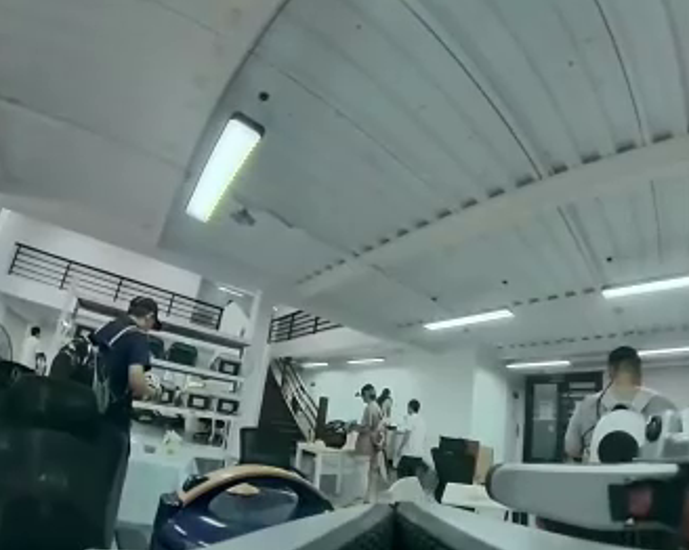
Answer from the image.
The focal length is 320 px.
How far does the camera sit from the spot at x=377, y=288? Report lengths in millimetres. ~3991 millimetres
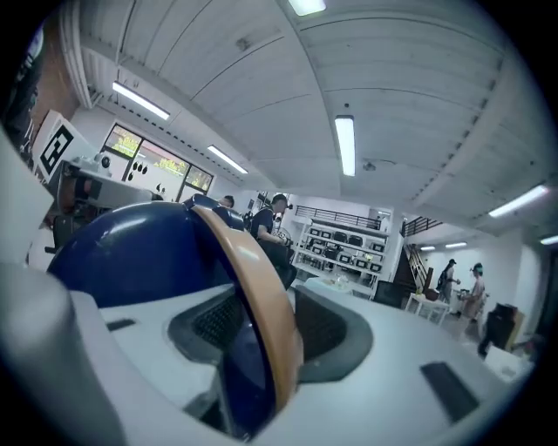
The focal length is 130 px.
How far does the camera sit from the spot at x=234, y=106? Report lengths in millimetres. ~1558 millimetres
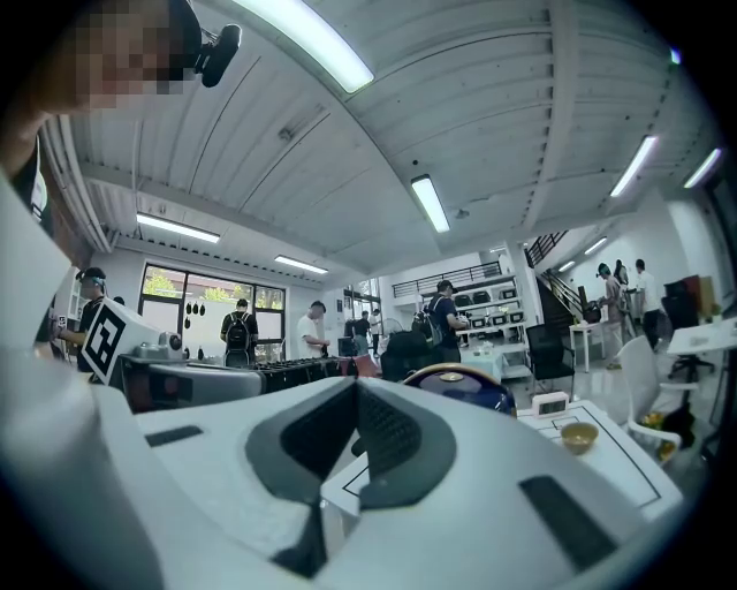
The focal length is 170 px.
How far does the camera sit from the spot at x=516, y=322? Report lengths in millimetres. ~2250 millimetres
